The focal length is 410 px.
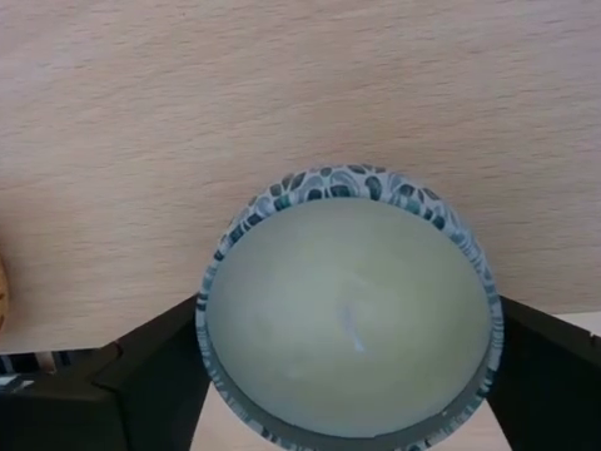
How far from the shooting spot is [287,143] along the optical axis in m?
0.10

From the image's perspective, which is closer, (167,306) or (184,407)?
(184,407)

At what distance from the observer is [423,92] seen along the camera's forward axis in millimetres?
88

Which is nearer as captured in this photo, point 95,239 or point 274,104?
point 274,104

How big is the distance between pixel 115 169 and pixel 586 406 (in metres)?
0.11

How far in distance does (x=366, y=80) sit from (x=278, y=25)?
23mm

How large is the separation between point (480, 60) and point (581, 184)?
1.39 inches

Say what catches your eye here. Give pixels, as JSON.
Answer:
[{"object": "blue-green patterned tealight tin", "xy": [351, 307]}]

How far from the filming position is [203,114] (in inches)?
3.85

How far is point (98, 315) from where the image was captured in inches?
4.84

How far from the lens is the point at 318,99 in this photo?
0.09 meters

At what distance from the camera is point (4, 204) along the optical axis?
120 millimetres

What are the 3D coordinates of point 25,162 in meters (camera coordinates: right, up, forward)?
(-0.077, 0.018, 0.112)

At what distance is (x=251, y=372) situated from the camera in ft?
0.27

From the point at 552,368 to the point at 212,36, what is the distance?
3.79 inches

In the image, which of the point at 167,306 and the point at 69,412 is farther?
the point at 167,306

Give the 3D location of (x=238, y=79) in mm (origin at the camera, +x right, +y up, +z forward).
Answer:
(-14, 34, 94)

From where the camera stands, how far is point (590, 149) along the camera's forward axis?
3.40 inches
